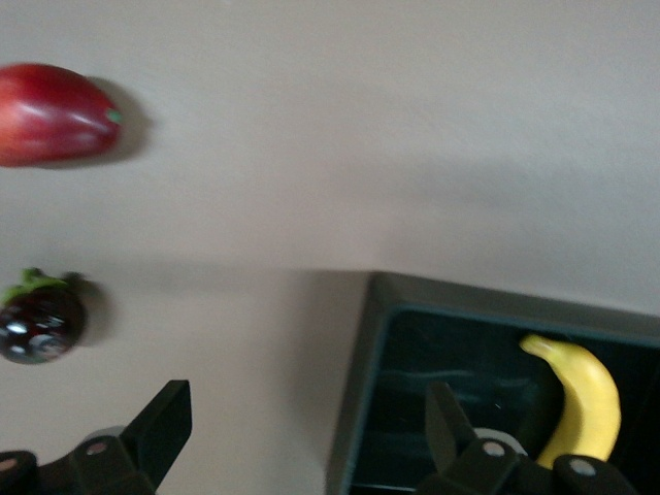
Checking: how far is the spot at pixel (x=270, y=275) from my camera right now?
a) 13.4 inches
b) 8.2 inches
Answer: a)
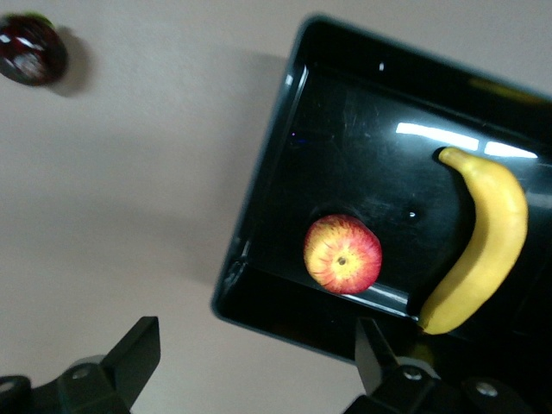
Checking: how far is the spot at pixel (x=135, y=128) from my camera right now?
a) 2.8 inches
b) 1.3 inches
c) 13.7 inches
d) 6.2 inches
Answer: c)
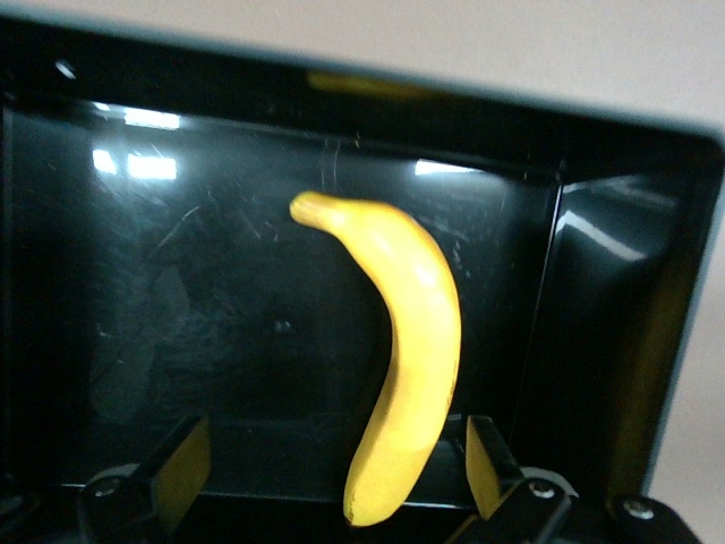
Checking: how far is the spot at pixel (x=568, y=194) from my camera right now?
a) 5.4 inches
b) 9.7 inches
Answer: b)
